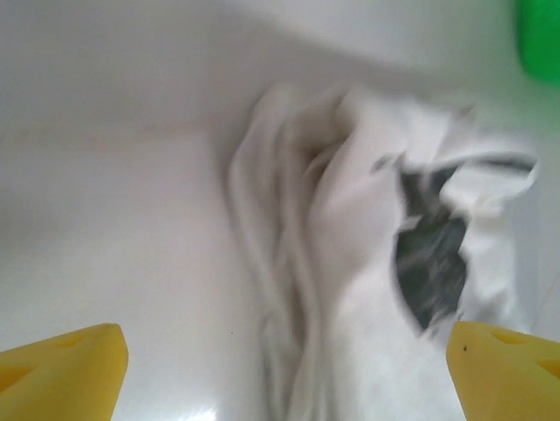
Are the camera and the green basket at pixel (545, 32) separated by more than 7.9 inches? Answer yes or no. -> Yes.
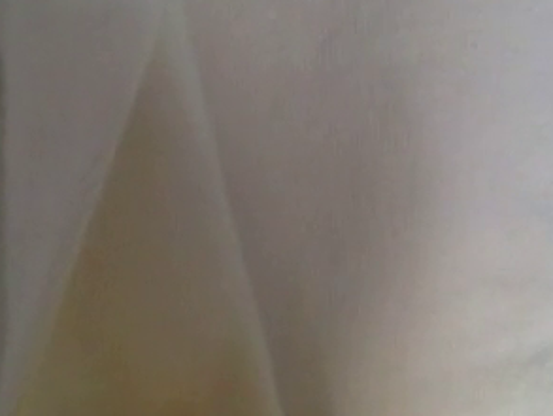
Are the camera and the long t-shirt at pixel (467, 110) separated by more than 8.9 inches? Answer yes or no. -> No.
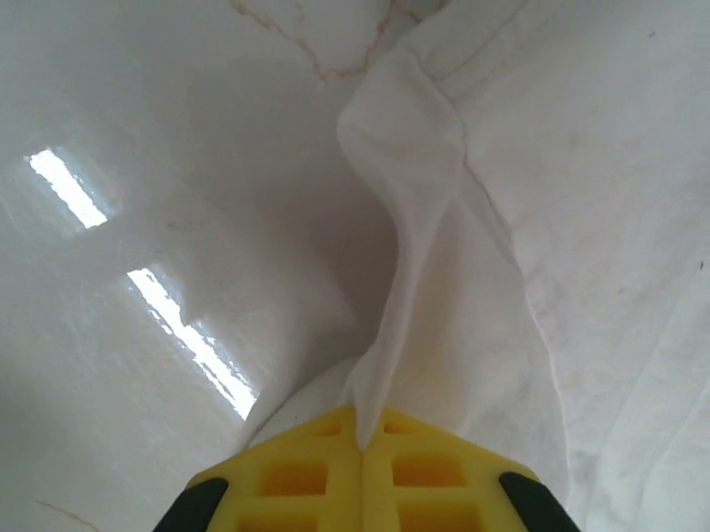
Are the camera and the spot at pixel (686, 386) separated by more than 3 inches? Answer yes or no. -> Yes.
